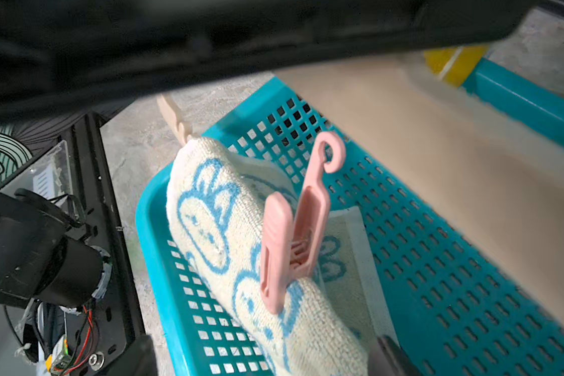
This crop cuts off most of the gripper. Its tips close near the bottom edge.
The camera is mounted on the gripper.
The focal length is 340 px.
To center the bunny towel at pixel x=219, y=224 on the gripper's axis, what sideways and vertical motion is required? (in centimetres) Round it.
Left by 2 centimetres, down by 2 centimetres.
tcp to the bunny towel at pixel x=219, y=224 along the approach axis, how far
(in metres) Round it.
0.09 metres.
